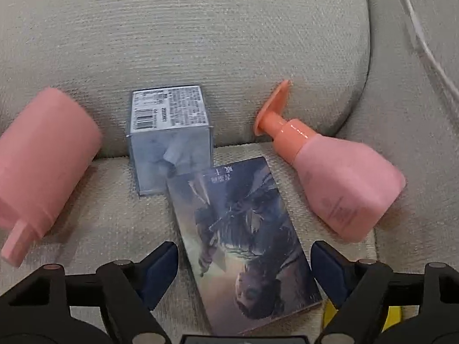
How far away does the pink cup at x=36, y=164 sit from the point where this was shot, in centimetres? Approximately 13.0 cm.
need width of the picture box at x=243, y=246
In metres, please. The picture box at x=243, y=246: about 0.052 m.
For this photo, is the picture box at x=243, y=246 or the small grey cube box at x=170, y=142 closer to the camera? The picture box is closer to the camera.
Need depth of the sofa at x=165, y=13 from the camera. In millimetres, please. Depth: 179 mm.
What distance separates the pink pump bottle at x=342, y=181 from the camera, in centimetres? About 17.8 cm from the camera.
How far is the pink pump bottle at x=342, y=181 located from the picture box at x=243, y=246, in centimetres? roughly 7.1 cm
